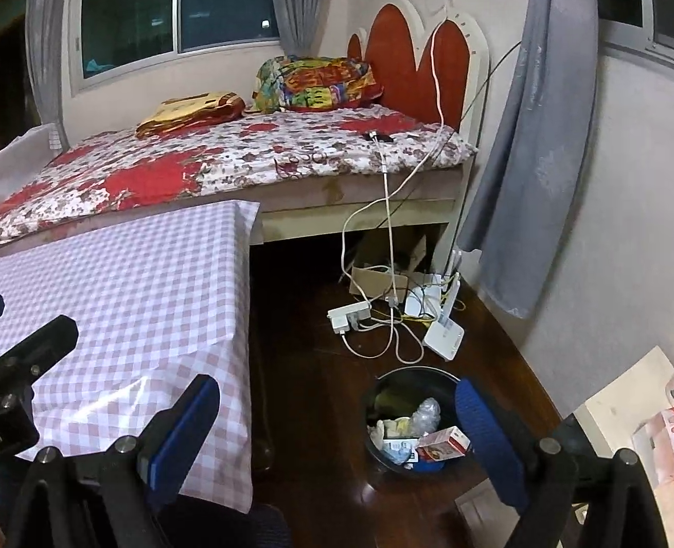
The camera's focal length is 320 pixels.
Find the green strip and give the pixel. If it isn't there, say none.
none
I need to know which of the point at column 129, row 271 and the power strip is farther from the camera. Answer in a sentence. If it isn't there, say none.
The power strip is deeper.
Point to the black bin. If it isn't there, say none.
column 387, row 383
